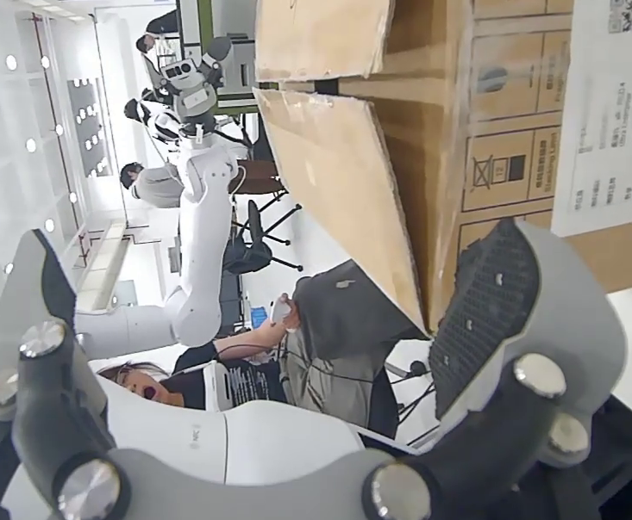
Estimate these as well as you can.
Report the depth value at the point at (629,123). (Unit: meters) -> 0.188
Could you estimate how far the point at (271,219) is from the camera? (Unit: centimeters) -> 381.0
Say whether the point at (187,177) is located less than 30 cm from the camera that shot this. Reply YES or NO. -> NO
